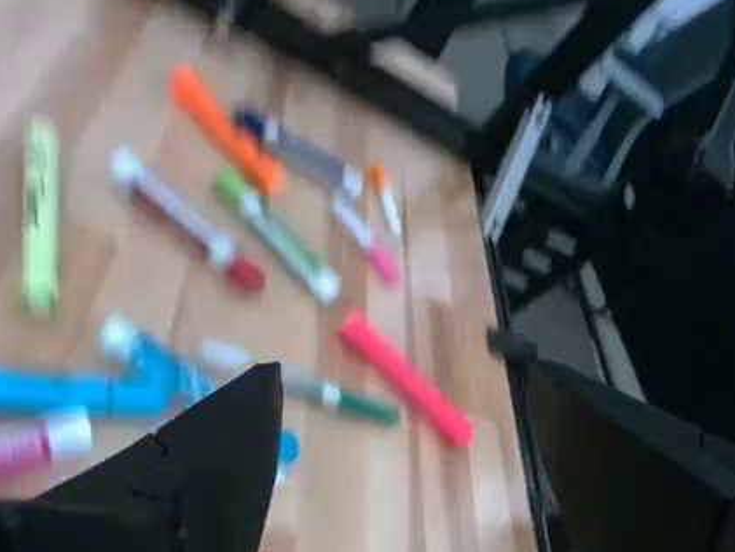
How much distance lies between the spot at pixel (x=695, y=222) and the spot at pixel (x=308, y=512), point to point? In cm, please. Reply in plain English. I get 63.0 centimeters.
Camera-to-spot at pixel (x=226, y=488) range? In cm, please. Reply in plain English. Maybe 7.2 centimeters.
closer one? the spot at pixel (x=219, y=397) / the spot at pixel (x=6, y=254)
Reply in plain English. The spot at pixel (x=219, y=397) is closest.
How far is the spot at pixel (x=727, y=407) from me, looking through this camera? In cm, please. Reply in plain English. Depth: 195.2 centimeters.
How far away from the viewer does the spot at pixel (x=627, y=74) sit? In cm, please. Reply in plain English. Maybe 179.2 centimeters.
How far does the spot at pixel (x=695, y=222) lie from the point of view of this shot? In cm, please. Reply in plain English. Depth: 70.9 centimeters.
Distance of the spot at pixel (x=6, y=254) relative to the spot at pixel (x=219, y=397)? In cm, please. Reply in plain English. I get 26.7 centimeters.
